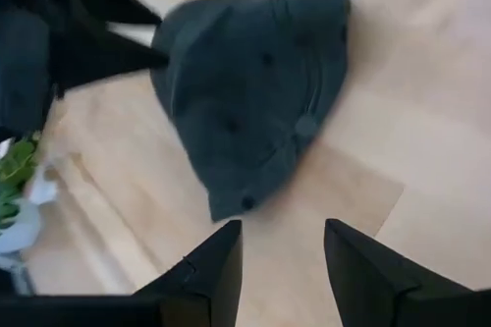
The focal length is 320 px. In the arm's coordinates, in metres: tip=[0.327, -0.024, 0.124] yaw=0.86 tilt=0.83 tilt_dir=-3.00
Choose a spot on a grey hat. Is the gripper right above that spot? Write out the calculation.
Grey hat: at (247, 83)
Where the gripper would land: (387, 229)
Error right in the image ≈ -0.091 m
Error up in the image ≈ 0.114 m
Image right, in the arm's axes = (cos(yaw), sin(yaw)) = (cos(0.86), sin(0.86)) = (0.652, 0.758)
Image up, in the arm's axes = (-sin(yaw), cos(yaw)) = (-0.758, 0.652)
Move = error right · image right + error up · image up = -0.091 · (0.652, 0.758) + 0.114 · (-0.758, 0.652) = (-0.146, 0.005) m
Target = tip + move = (0.327, -0.024) + (-0.146, 0.005) = (0.181, -0.019) m
Distance to move = √((-0.146)² + 0.005²) = 0.146 m
Lined up (within 0.02 m)? 0.146 ≥ 0.02, so no
